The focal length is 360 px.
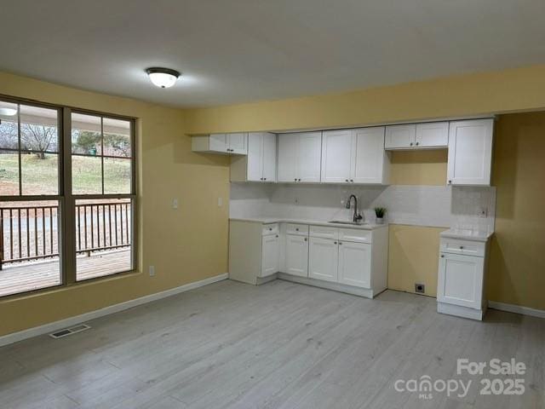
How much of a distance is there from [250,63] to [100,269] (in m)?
3.85

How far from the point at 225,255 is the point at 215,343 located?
7.02 ft

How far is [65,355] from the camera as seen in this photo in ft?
9.62

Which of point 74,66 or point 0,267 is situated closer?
point 74,66

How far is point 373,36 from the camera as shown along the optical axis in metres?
2.11

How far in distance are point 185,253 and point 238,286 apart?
34.3 inches

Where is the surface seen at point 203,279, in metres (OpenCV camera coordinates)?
(-0.94, 1.03, 4.95)

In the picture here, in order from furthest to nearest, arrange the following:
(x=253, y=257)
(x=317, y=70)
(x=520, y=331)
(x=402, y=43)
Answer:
1. (x=253, y=257)
2. (x=520, y=331)
3. (x=317, y=70)
4. (x=402, y=43)

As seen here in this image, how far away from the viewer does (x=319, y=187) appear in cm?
547

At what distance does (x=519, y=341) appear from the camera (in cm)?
331

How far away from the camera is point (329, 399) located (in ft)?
7.87

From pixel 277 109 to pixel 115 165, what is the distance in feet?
6.24

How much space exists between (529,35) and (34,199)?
12.9 feet

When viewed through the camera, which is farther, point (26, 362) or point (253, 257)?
point (253, 257)

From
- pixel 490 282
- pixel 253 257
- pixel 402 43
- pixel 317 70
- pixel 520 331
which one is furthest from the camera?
pixel 253 257

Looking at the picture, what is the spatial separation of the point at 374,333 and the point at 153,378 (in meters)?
2.02

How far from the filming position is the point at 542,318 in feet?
12.8

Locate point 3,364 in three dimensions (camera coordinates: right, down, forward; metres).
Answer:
(-2.08, 1.24, 2.79)

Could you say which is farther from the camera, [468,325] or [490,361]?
[468,325]

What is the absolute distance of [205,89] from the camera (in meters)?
3.45

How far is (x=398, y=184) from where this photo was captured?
4766 millimetres

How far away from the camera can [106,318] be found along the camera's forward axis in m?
3.75

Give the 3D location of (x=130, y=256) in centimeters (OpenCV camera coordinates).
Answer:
(-166, 60, 421)
